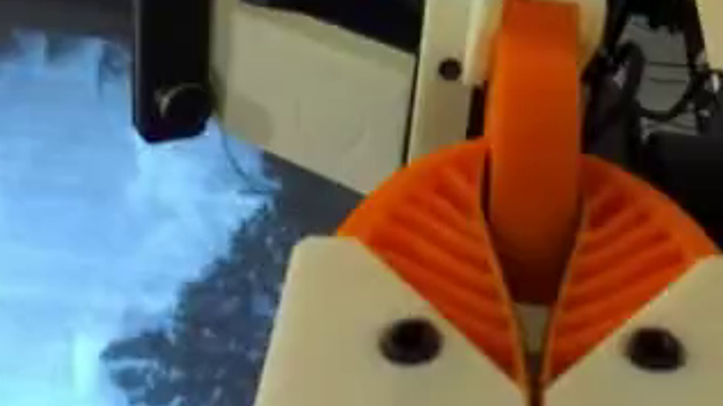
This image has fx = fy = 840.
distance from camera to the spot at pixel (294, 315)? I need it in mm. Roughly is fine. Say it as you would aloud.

One hundred nineteen millimetres

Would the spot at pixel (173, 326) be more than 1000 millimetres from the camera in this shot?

Yes

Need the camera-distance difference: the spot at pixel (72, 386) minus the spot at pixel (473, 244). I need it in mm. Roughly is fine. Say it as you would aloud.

Two thousand two hundred nine millimetres

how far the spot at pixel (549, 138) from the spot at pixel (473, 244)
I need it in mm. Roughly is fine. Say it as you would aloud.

Twenty-two millimetres

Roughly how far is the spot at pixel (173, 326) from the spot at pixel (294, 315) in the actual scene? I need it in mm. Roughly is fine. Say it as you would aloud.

Two thousand three hundred ninety-one millimetres

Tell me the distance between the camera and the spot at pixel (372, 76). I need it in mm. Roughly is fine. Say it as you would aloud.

Three hundred seven millimetres

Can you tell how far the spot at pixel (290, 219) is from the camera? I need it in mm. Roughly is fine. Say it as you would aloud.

Two thousand six hundred forty-nine millimetres

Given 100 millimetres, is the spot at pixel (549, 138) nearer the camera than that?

No

